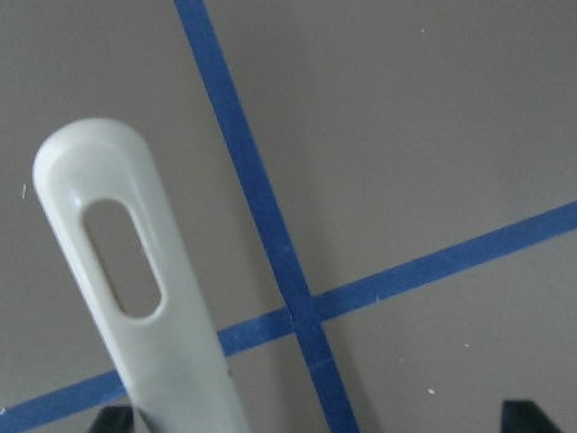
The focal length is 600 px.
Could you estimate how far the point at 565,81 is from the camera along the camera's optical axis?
0.221 meters

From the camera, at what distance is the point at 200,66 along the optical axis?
209 mm

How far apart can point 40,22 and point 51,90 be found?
0.078 feet

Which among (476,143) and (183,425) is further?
(476,143)

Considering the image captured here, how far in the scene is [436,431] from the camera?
0.221 metres

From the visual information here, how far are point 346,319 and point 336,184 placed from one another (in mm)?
48

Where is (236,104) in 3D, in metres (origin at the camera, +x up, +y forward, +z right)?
(0.040, 0.211, -0.018)

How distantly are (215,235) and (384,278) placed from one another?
0.062 metres

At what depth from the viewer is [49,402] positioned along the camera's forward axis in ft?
0.686

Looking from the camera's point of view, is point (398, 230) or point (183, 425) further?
point (398, 230)

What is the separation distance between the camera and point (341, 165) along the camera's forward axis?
0.215 metres

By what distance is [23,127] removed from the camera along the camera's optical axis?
0.673 feet

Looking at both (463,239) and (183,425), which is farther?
(463,239)

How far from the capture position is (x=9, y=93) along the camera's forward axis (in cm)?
20.4

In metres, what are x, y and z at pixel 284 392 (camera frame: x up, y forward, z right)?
(-0.062, 0.215, -0.001)

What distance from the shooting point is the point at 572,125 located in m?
0.222

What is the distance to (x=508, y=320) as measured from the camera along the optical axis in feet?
0.729

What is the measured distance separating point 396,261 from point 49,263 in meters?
0.122

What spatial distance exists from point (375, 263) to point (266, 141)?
0.192 feet

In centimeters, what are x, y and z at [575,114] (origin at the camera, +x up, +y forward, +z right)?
(3.7, 22.2, 10.4)
